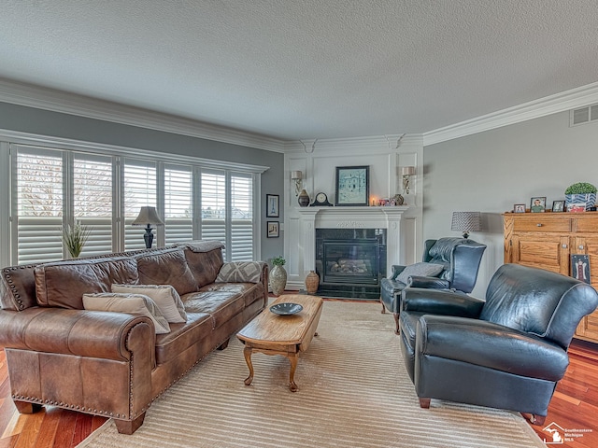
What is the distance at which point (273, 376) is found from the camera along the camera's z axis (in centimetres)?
236

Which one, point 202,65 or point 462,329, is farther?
point 202,65

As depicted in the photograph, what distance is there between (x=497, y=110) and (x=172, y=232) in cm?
491

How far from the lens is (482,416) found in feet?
6.20

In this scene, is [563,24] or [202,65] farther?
[202,65]

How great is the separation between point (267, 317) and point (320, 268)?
279 cm

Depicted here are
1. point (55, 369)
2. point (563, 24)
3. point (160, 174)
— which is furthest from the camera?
point (160, 174)

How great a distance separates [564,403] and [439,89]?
305 cm

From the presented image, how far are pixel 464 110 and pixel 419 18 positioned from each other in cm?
231

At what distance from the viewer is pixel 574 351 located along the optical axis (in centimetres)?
292

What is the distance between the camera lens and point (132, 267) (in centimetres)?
270

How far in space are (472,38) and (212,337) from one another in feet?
10.8

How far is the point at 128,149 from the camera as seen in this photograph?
3908mm

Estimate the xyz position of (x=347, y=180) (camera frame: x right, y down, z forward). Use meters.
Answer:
(0.87, -0.79, 5.23)

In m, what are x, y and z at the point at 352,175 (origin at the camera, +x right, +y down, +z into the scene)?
(0.97, -0.88, 5.20)

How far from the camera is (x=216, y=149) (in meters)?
4.75

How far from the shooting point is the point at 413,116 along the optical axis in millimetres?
4121

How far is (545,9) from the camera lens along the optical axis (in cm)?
198

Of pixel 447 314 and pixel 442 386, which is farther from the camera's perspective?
pixel 447 314

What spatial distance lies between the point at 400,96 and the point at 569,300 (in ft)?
8.72

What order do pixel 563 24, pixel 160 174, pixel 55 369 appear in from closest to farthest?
pixel 55 369, pixel 563 24, pixel 160 174

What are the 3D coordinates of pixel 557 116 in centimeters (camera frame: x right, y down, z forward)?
(313, -131, 350)

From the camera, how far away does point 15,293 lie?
187 centimetres
